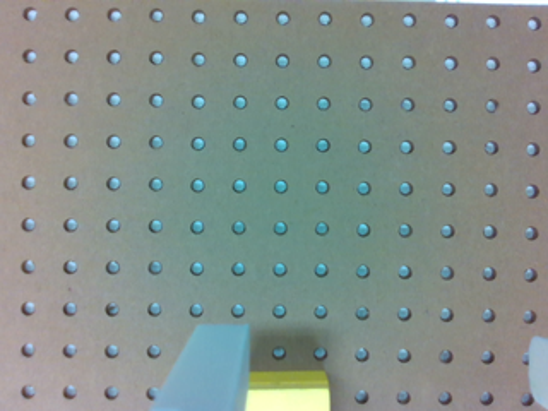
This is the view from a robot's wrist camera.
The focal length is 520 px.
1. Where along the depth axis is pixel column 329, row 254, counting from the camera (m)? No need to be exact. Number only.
0.36
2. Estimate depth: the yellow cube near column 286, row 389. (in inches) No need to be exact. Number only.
13
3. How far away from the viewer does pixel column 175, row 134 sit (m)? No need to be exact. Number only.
0.36
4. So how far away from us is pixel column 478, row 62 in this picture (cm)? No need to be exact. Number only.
36
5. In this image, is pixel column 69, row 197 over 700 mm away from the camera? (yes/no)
no
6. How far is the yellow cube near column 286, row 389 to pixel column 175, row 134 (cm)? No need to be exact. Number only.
18
